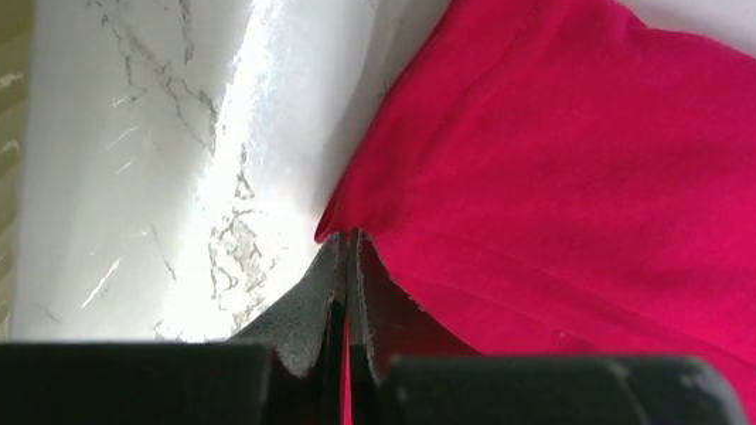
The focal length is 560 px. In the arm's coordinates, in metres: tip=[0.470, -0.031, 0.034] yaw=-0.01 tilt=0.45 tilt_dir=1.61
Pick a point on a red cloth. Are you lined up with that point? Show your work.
Red cloth: pixel (574, 174)
Where the gripper would land: (348, 231)
Gap right in the image ≈ 0.061 m
Gap up in the image ≈ 0.018 m
Image right, in the arm's axes = (cos(yaw), sin(yaw)) = (cos(-0.01), sin(-0.01)) = (1.000, -0.010)
Image up, in the arm's axes = (-sin(yaw), cos(yaw)) = (0.010, 1.000)
Move = gap right × image right + gap up × image up = 0.061 × (1.000, -0.010) + 0.018 × (0.010, 1.000) = (0.061, 0.017) m
Goal = tip + move = (0.470, -0.031) + (0.061, 0.017) = (0.531, -0.014) m
Distance to move = √(0.061² + 0.017²) = 0.063 m
Lined up (within 0.02 m)? 0.063 ≥ 0.02, so no
